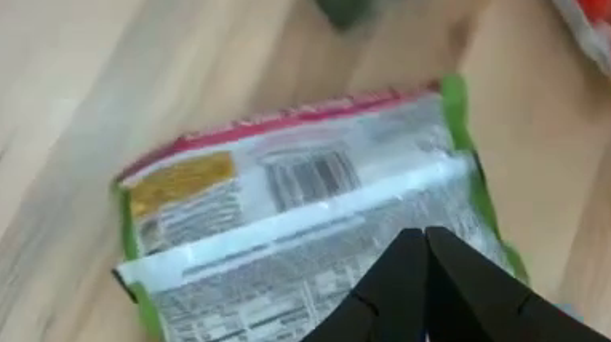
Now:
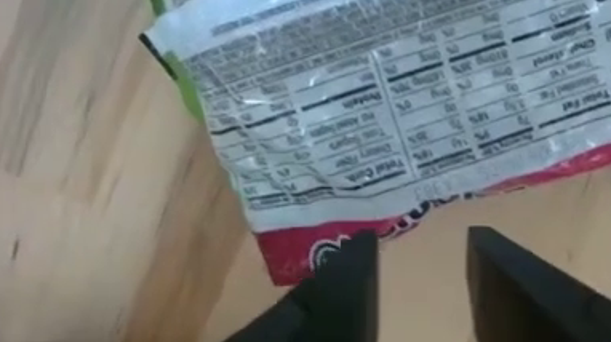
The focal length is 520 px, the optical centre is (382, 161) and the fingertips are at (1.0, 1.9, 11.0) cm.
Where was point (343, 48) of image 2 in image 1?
[281, 282]
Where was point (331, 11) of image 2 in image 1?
[273, 256]
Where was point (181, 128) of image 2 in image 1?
out of view
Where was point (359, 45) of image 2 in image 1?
[293, 279]
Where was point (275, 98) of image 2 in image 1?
[230, 321]
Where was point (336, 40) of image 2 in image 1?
[277, 276]
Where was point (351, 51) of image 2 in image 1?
[287, 284]
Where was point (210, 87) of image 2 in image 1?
[177, 313]
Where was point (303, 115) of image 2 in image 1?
[250, 333]
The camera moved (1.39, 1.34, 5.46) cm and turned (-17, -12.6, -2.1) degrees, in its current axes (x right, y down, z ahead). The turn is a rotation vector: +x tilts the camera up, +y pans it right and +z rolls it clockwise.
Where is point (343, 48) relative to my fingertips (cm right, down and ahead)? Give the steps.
Match in image 1: (281, 282)
Lens distortion: small
Corrected for the turn = (281, 282) rotated by (17, 12.6, 2.1) degrees = (397, 123)
Parallax in y = 123 - 48 = 75 px
Pixels from centre = 123 - 161 = -38 px
Depth = (focal length × move down - pixels from centre × move ahead) / parallax = (520 × 1.34 - (-38) × 5.46) / 75 = (696.8 - (-207.48)) / 75 = 904.28 / 75 = 12.1 cm
Right of the camera = (x - centre x) × depth / focal length = (343 - 382) × 12.1 / 520 = -0.9 cm
Down from the camera = (y - centre y) × depth / focal length = (48 - 161) × 12.1 / 520 = -2.6 cm
Offset = (right, down, depth) - fingertips = (-0.9, -2.6, 12.1) - (1.0, 1.9, 11.0) = (-1.9, -4.5, 1.1) cm
Between the fingers? no
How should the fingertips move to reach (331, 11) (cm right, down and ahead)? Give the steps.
Match in image 1: (273, 256)
Lens distortion: small
Corrected for the turn = (273, 256) rotated by (17, 12.6, 2.1) degrees = (390, 98)
Parallax in y = 98 - 11 = 87 px
Pixels from centre = 98 - 161 = -63 px
Depth = (focal length × move down - pixels from centre × move ahead) / parallax = (520 × 1.34 - (-63) × 5.46) / 87 = (696.8 - (-343.98)) / 87 = 1040.78 / 87 = 12.0 cm
Right of the camera = (x - centre x) × depth / focal length = (331 - 382) × 12.0 / 520 = -1.2 cm
Down from the camera = (y - centre y) × depth / focal length = (11 - 161) × 12.0 / 520 = -3.5 cm
Offset = (right, down, depth) - fingertips = (-1.2, -3.5, 12.0) - (1.0, 1.9, 11.0) = (-2.2, -5.4, 1.0) cm
Between the fingers? no
